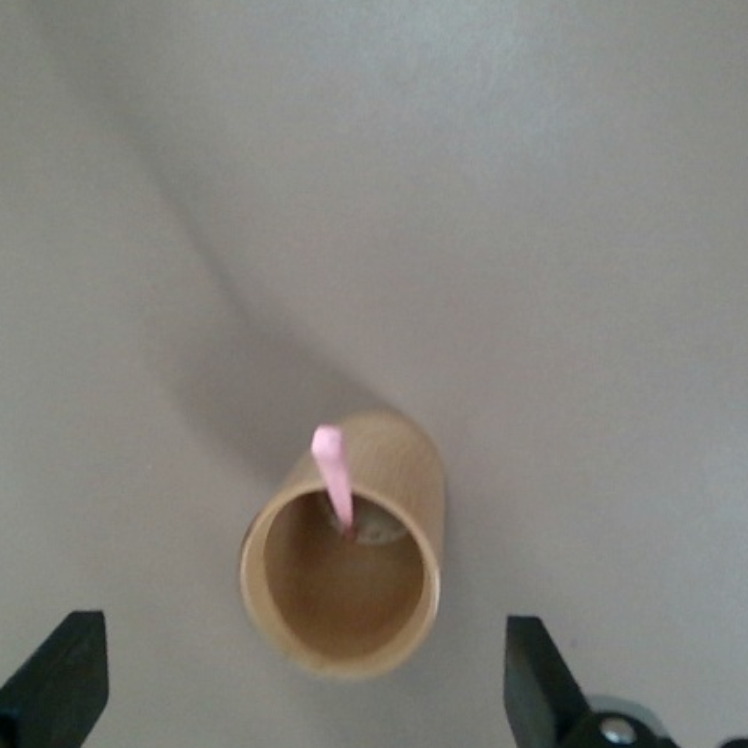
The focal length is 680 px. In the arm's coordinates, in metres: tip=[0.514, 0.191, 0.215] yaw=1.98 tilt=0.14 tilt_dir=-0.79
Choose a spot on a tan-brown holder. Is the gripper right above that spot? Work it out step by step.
Tan-brown holder: at (346, 608)
Where the gripper would land: (357, 502)
Offset right in the image ≈ -0.011 m
Offset up in the image ≈ -0.066 m
Image right, in the arm's axes = (cos(yaw), sin(yaw)) = (cos(1.98), sin(1.98)) = (-0.398, 0.917)
Image up, in the arm's axes = (-sin(yaw), cos(yaw)) = (-0.917, -0.398)
Move = offset right × image right + offset up × image up = -0.011 × (-0.398, 0.917) + (-0.066) × (-0.917, -0.398) = (0.065, 0.016) m
Target = tip + move = (0.514, 0.191) + (0.065, 0.016) = (0.579, 0.207) m
Distance to move = √(0.065² + 0.016²) = 0.067 m
Lined up (within 0.02 m)? 0.067 ≥ 0.02, so no
